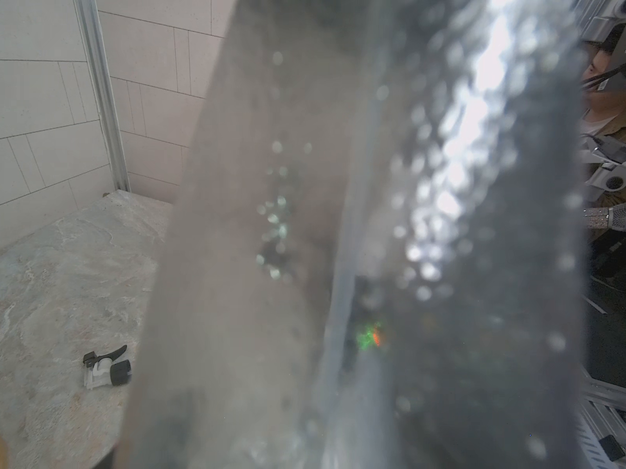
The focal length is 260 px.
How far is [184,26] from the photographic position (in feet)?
1.95

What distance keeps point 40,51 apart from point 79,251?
0.41m

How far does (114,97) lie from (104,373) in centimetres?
66.4

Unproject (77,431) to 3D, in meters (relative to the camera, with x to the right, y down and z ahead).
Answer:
(-0.309, 0.241, 0.310)

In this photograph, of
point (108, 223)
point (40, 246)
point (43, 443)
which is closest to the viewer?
point (43, 443)

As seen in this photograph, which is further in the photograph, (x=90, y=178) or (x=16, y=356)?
(x=90, y=178)

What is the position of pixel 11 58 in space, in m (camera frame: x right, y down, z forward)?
(-0.598, -0.329, 0.488)

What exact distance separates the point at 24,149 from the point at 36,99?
107 millimetres

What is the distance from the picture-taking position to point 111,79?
2.174ft

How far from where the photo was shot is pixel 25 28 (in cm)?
50.0

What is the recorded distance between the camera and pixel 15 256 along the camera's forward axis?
1.608ft

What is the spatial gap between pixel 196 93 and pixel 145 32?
6.20 inches

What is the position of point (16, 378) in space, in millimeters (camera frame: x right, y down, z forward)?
(-425, 192, 334)

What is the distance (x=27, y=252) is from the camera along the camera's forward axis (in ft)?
1.65

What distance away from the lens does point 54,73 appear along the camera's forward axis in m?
0.57

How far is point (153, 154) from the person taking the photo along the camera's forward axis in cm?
74.6

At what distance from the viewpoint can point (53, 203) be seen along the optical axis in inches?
24.59

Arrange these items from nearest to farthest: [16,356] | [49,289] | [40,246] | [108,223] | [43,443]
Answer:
1. [43,443]
2. [16,356]
3. [49,289]
4. [40,246]
5. [108,223]

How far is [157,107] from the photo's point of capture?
2.242ft

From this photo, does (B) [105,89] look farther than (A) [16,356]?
Yes

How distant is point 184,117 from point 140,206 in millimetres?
270

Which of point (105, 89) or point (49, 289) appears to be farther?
point (105, 89)

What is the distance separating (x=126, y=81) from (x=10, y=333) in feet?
1.95
